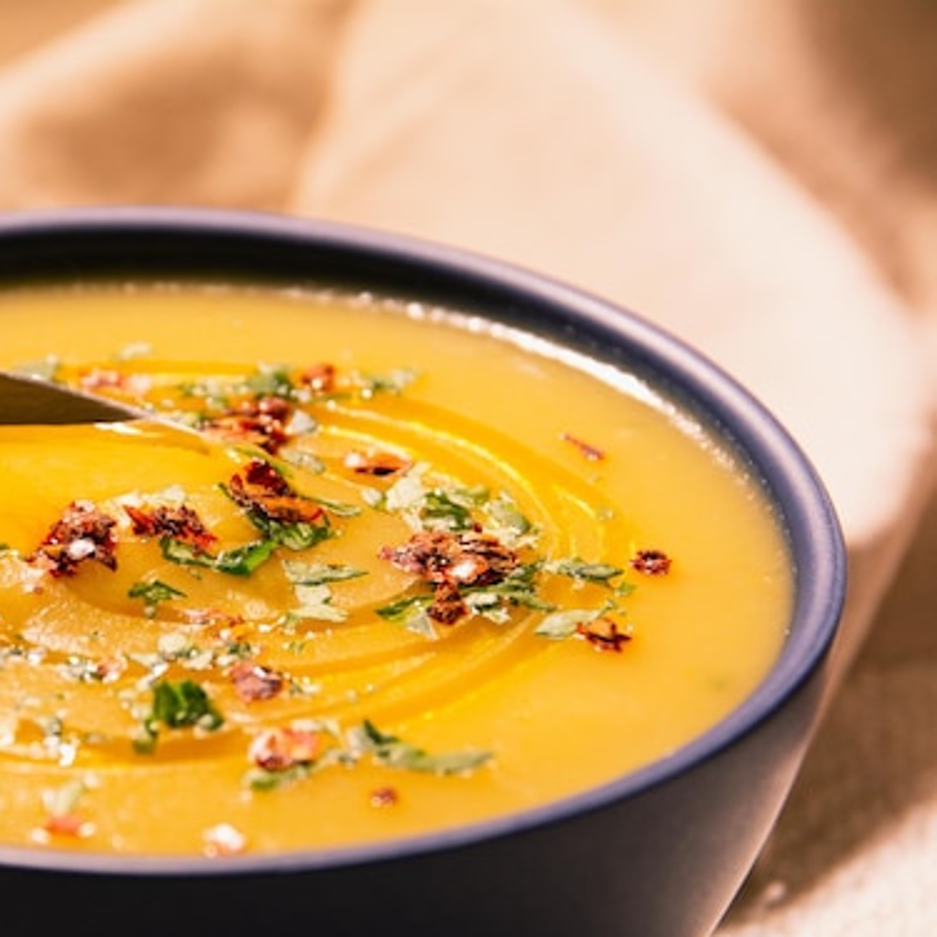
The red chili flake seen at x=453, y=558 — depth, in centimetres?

36.8 centimetres

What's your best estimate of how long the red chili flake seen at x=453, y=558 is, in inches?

0.6 inches

